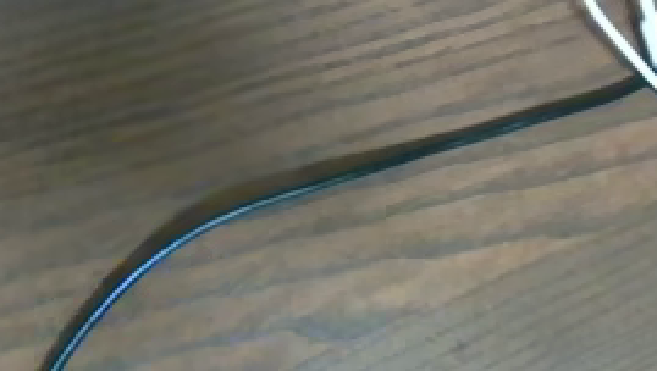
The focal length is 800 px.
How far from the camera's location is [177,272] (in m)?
0.257

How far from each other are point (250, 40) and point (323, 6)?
0.028m

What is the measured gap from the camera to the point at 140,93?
26.9 centimetres

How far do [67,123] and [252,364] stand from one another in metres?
0.096

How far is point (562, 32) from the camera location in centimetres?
29.1

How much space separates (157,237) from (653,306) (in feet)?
0.566

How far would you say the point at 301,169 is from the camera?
269 millimetres

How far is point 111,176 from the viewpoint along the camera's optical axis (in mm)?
261

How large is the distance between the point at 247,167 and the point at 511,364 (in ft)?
0.362

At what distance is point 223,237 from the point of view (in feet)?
0.856

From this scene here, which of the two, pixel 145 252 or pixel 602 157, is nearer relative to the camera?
pixel 145 252

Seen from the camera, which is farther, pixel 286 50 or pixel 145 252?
pixel 286 50

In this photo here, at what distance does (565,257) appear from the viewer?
272mm

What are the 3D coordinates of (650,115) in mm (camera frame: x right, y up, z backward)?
(121, 26, -288)

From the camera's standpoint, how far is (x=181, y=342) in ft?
0.826

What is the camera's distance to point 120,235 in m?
0.258

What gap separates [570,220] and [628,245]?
0.024 m

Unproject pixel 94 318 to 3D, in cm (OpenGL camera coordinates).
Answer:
(-7.1, -4.1, -25.0)

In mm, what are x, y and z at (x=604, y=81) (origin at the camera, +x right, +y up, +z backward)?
(102, 39, -289)

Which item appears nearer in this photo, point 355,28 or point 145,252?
point 145,252

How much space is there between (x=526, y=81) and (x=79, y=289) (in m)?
0.166
